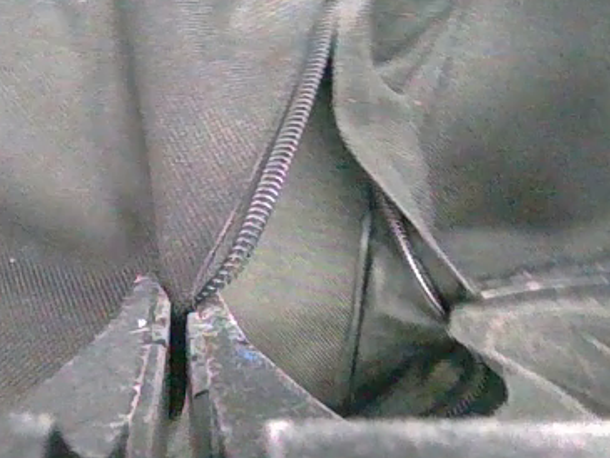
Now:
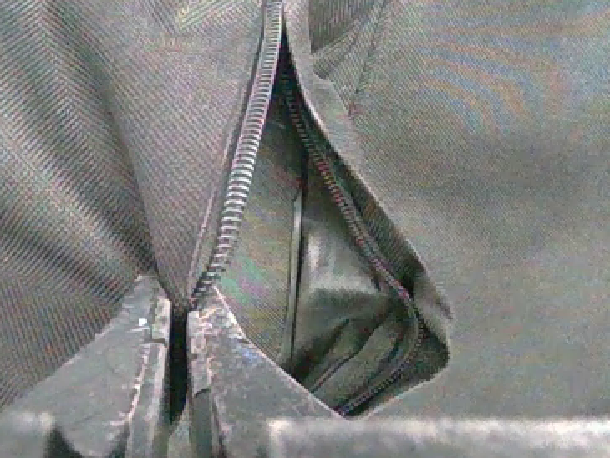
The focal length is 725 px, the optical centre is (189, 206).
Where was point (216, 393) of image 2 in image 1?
on the gripper
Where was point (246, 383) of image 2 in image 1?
on the gripper
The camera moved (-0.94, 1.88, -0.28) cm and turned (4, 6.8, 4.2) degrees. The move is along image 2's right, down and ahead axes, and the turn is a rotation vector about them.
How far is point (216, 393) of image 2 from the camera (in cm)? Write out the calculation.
Match in image 1: it moves with the camera, so can't triangulate
Depth by eye ~ 8.5 cm
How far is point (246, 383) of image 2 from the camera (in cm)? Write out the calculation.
Match in image 1: it moves with the camera, so can't triangulate
Depth by eye ~ 8.8 cm
